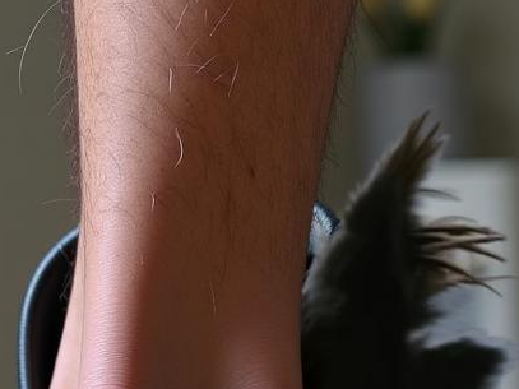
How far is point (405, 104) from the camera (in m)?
4.188
